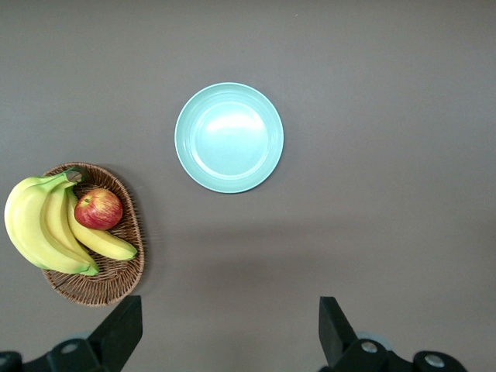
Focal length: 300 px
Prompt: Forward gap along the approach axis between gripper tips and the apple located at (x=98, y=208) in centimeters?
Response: That'd be 34.8 cm.

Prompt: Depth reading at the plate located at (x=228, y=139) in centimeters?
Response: Approximately 56.3 cm.

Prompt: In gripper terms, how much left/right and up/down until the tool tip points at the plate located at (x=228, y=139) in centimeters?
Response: Approximately 3.2 cm left and 12.1 cm up.

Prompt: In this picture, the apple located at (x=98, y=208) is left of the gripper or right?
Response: My answer: left.

